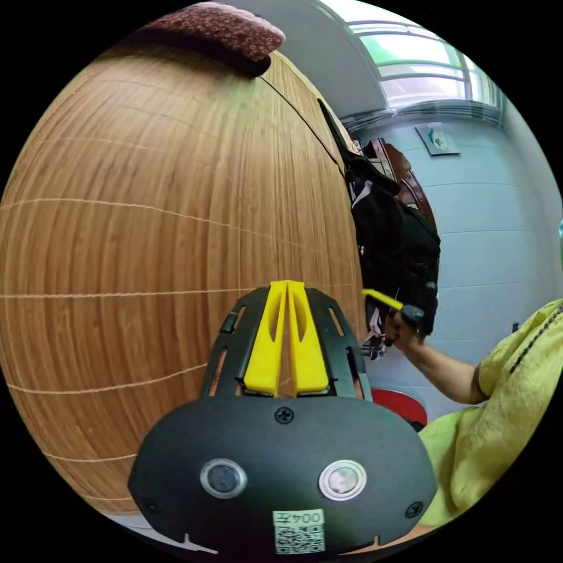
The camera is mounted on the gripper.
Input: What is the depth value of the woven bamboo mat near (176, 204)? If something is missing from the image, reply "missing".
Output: 12.2 centimeters
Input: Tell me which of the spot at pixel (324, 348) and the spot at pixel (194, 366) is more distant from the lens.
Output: The spot at pixel (194, 366)
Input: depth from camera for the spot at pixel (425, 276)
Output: 65.4 centimeters
